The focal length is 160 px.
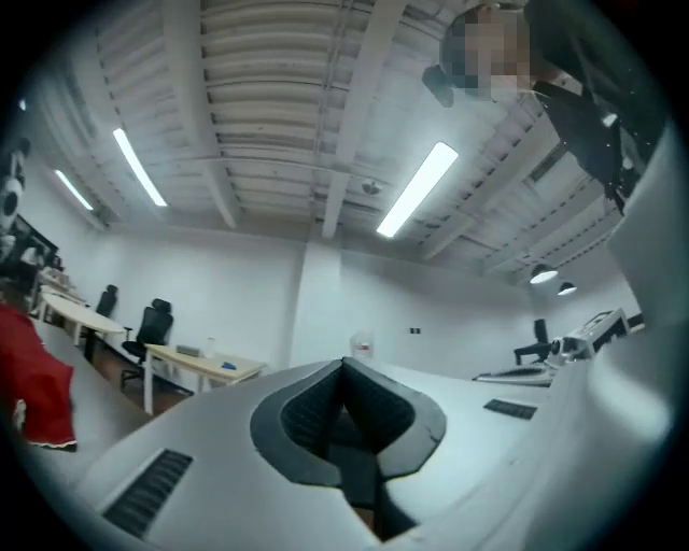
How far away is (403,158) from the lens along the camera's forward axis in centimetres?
156.4

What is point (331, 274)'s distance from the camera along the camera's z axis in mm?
2324

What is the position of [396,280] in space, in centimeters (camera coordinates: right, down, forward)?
(91.0, 10.2, 276.9)

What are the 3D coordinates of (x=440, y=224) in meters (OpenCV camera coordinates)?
(1.645, -0.862, 2.482)

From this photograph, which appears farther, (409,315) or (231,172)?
(409,315)

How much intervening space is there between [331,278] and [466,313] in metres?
2.87

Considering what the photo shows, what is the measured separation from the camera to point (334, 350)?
6.527ft

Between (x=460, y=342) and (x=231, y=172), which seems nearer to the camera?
(x=231, y=172)

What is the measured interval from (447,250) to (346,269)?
2.27m

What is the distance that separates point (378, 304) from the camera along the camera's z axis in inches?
99.81

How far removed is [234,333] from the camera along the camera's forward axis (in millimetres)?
1910

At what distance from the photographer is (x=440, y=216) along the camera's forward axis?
2.33m

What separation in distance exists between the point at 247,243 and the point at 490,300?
5324 millimetres

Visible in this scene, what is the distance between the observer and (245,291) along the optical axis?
2.15 meters

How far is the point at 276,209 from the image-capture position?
242.7 cm

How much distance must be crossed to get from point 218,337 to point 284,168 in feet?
7.97

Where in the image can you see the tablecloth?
(38,393)
